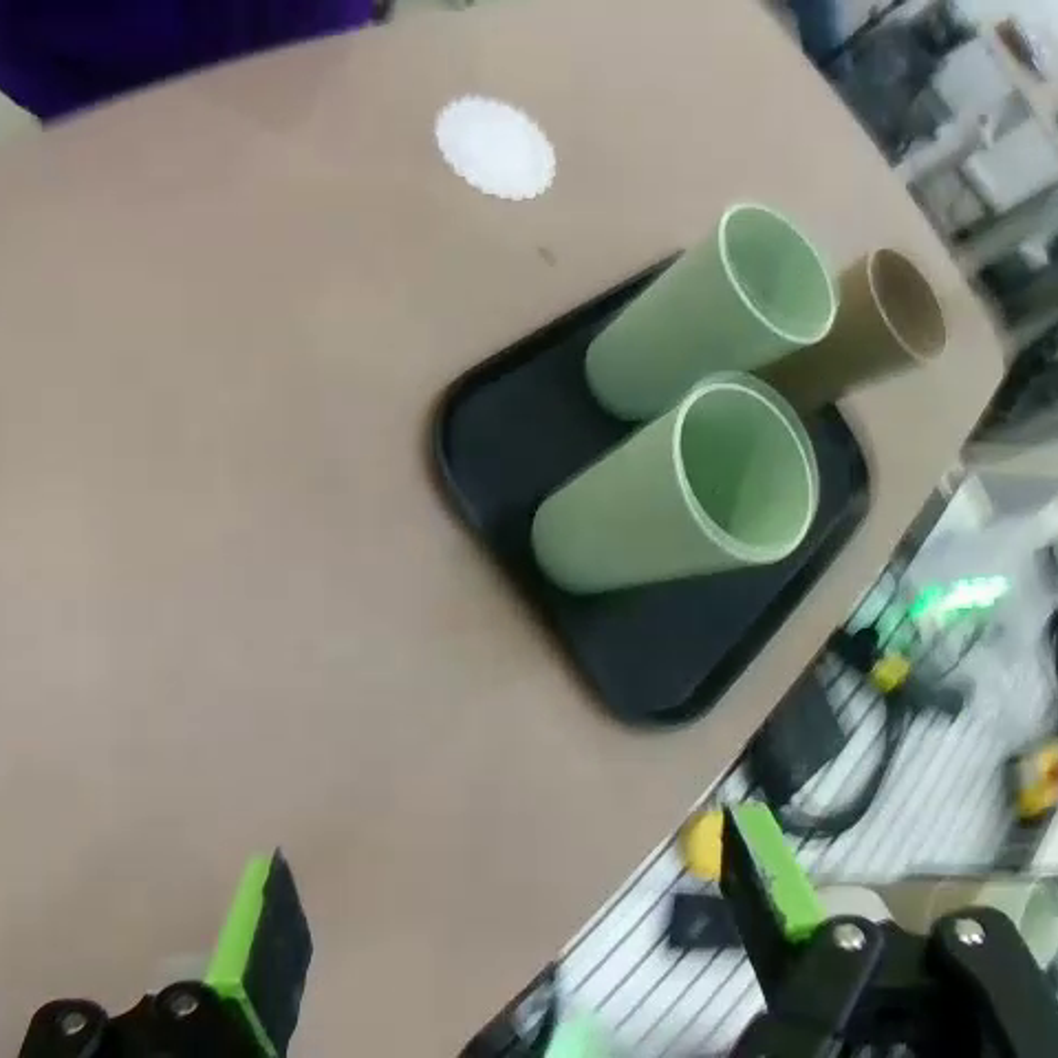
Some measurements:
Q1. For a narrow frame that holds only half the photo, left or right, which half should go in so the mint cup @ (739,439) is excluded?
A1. left

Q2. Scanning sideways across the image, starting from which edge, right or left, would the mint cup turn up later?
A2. left

